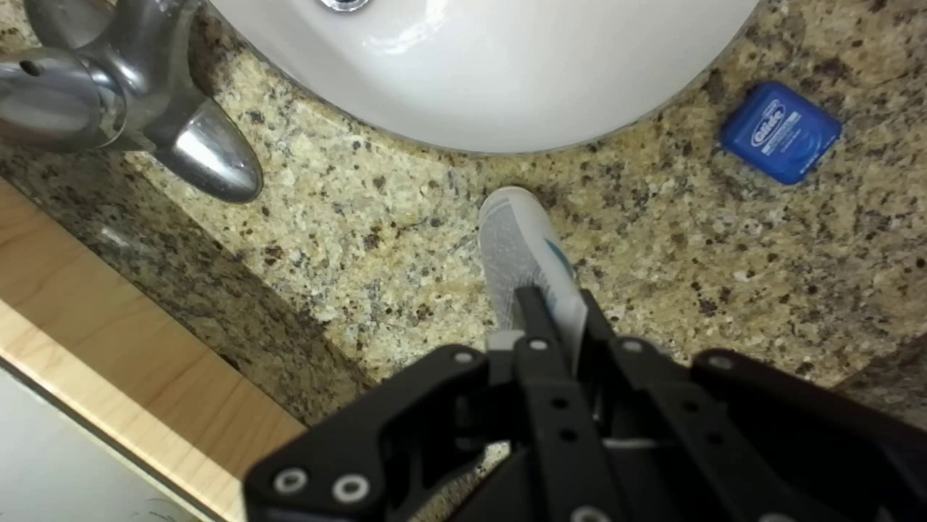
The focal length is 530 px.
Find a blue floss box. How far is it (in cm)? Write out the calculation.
Location: (781, 132)
Endpoints: (739, 107), (819, 158)
Size in the image = √((819 - 739)² + (158 - 107)²) = 95 px
Actual size ≈ 5.0 cm
Distance = focal length · actual size / size in the image = 530 · 5.0 / 95 = 27.9 cm
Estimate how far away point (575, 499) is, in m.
0.072
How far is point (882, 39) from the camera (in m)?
0.279
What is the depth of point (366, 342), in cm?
37.8
